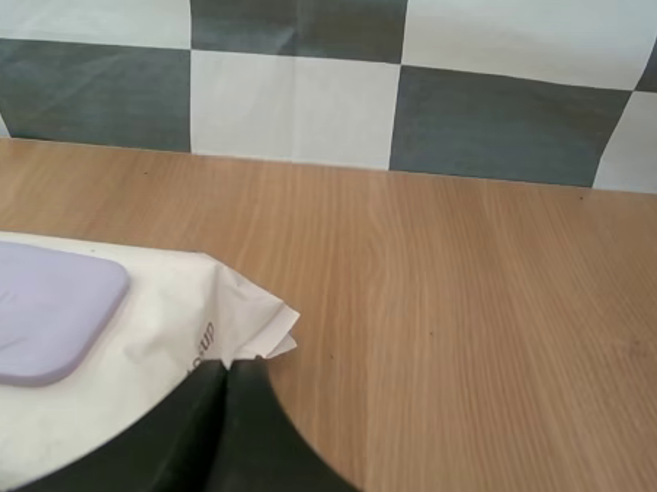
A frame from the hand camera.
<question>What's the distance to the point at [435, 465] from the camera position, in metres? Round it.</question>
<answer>0.24</answer>
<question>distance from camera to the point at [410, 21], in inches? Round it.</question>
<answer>15</answer>
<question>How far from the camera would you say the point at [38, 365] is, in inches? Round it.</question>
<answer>7</answer>
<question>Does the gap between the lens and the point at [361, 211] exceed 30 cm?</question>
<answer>yes</answer>
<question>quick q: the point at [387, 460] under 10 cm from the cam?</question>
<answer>no</answer>
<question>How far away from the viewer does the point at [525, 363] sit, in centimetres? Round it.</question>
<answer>29</answer>
